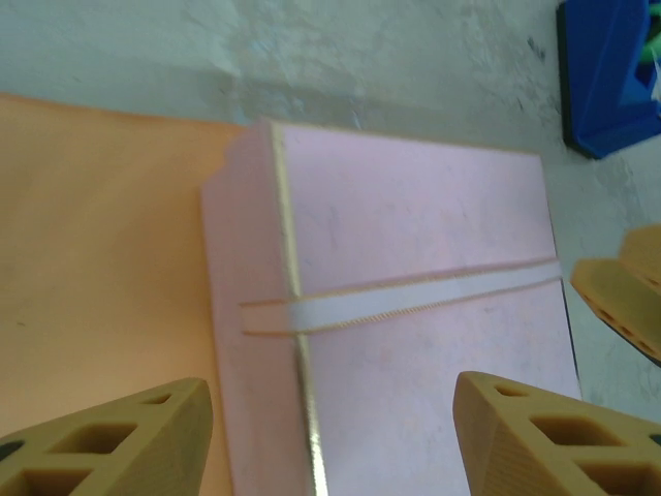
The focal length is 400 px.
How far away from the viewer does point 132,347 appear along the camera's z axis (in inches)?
5.80

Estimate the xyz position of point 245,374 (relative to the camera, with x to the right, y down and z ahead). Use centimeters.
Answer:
(-2.8, 4.4, 13.8)

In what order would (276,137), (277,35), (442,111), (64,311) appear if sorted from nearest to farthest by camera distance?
(276,137)
(64,311)
(277,35)
(442,111)

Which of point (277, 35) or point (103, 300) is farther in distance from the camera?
point (277, 35)

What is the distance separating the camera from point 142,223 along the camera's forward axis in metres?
0.155

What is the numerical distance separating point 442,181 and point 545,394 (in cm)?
9.1

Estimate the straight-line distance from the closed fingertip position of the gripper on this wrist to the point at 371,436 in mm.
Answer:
36

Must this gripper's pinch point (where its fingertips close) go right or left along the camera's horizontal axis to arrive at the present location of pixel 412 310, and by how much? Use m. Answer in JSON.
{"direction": "right", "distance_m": 0.028}

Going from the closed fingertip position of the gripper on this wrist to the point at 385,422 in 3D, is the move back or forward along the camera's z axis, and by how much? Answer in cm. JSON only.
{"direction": "forward", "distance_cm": 2.8}

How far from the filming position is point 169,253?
159 millimetres

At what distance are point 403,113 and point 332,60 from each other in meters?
0.055

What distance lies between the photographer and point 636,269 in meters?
0.146

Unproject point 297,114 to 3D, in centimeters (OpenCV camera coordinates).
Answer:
(-1.4, -6.6, 20.2)

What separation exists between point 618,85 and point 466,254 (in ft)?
0.979

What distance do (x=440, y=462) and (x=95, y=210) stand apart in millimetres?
150

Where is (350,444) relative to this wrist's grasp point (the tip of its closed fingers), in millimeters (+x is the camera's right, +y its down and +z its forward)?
(6, 23, 21)

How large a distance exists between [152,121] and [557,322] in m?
0.197

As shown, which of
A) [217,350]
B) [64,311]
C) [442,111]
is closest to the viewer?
[64,311]

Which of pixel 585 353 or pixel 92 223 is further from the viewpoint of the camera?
pixel 585 353

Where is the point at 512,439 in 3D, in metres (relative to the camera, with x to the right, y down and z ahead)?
(0.031, 0.032, 0.066)

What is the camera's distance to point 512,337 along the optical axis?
0.163 m

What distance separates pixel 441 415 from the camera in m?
0.135

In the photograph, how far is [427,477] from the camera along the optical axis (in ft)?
0.425

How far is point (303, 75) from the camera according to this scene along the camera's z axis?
0.207 metres

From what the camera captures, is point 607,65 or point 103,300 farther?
point 607,65

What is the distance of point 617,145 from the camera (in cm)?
36.0

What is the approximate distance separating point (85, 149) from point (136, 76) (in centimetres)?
3.7
